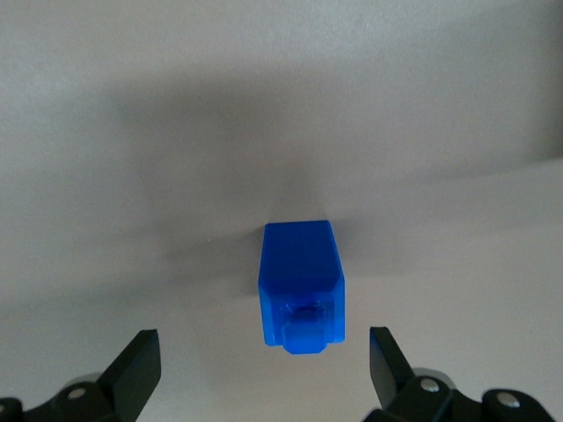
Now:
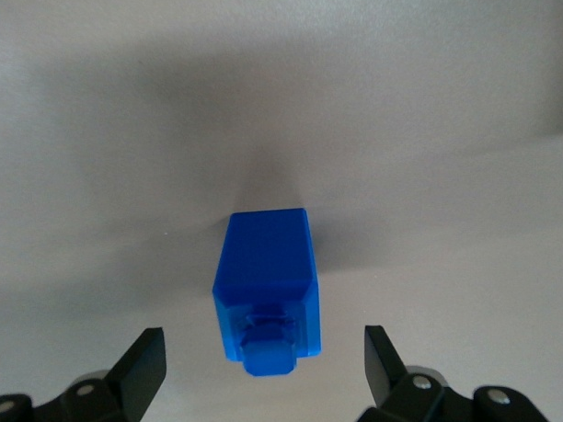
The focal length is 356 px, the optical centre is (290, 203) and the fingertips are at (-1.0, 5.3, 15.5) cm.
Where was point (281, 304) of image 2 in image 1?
[314, 294]
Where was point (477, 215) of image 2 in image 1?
[479, 228]
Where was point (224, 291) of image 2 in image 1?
[268, 283]
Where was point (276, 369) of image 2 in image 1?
[310, 349]
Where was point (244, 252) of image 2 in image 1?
[281, 254]
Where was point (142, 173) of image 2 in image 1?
[192, 187]
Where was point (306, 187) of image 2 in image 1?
[331, 202]
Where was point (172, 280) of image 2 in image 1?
[211, 282]
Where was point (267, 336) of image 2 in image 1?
[304, 320]
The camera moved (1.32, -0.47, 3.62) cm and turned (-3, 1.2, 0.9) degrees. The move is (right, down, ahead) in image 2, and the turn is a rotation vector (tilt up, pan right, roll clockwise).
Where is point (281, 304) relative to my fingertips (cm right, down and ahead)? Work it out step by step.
Same point in image 1: (314, 294)
Lens distortion: small
Corrected for the turn = (314, 294) rotated by (3, -1.2, -0.9) degrees = (308, 274)
Parallax in y = 274 − 304 = -30 px
Pixels from centre = 274 − 203 = 71 px
Depth = (focal length × move down − pixels from centre × move ahead) / parallax = (356 × (-0.47) − 71 × 3.62) / (-30) = (-167.32 − 257.02) / (-30) = -424.34 / (-30) = 14.1 cm
Right of the camera = (x − centre x) × depth / focal length = (281 − 290) × 14.1 / 356 = -0.4 cm
Down from the camera = (y − centre y) × depth / focal length = (304 − 203) × 14.1 / 356 = 4.0 cm
From the fingertips = (right, down, depth) − fingertips = (-0.4, 4.0, 14.1) − (-1.0, 5.3, 15.5) = (0.6, -1.3, -1.4) cm
Is that point where the fingertips would close? maybe
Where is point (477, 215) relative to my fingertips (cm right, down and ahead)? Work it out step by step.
Same point in image 1: (479, 228)
Lens distortion: small
Corrected for the turn = (479, 228) rotated by (3, -1.2, -0.9) degrees = (469, 206)
Parallax in y = 206 − 215 = -9 px, too small to triangulate
Depth by eye ≈ 21.5 cm
Right of the camera = (x − centre x) × depth / focal length = (477 − 290) × 21.5 / 356 = 11.3 cm
Down from the camera = (y − centre y) × depth / focal length = (215 − 203) × 21.5 / 356 = 0.7 cm
From the fingertips = (right, down, depth) − fingertips = (11.3, 0.7, 21.5) − (-1.0, 5.3, 15.5) = (12.3, -4.6, 6.0) cm
Is that point where the fingertips would close? no
